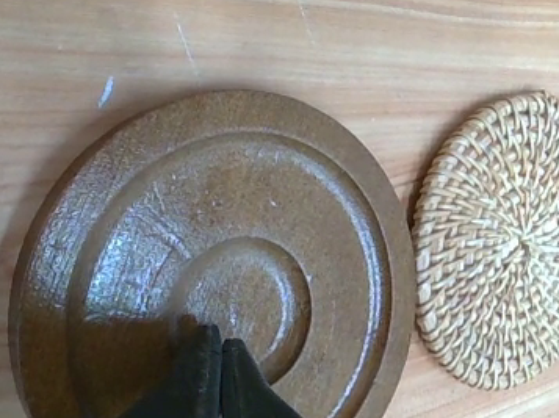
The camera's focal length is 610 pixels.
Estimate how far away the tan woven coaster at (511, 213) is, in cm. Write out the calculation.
Real span ≈ 9.4 cm
Opposite edges: (510, 99), (510, 385)
Span in the image = 385 − 99 = 286 px
Distance from the camera = focal length × real span / span in the image = 610 × 9.4 / 286 = 20.0 cm
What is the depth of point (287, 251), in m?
0.15
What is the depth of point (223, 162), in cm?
14.0
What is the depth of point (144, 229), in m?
0.14
